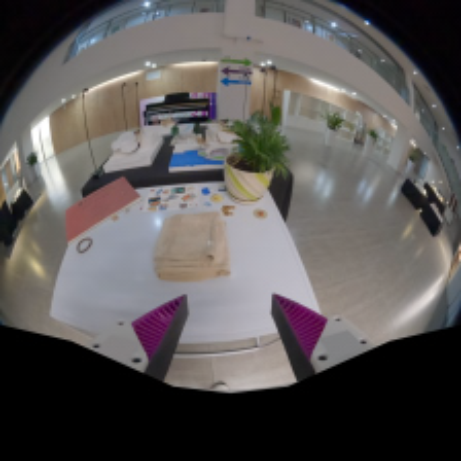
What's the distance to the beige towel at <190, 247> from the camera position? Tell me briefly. Relative to the camera, the beige towel at <190, 247> sits at a depth of 19.1 in.
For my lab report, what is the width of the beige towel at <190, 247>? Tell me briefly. Edge to edge, the beige towel at <190, 247> spans 8.3 in.
